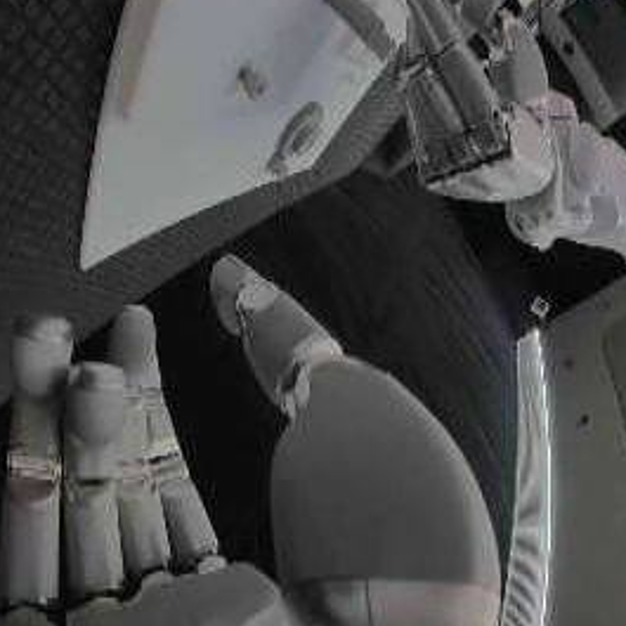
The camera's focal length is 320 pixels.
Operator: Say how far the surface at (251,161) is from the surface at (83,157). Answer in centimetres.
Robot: 16.5
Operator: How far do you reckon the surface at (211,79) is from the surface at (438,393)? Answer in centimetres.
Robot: 128.2
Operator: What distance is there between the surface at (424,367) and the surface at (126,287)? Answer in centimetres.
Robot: 118.0
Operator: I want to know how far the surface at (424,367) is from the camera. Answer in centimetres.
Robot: 125.1
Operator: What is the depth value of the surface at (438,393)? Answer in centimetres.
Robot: 125.0
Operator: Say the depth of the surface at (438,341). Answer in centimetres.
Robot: 137.0
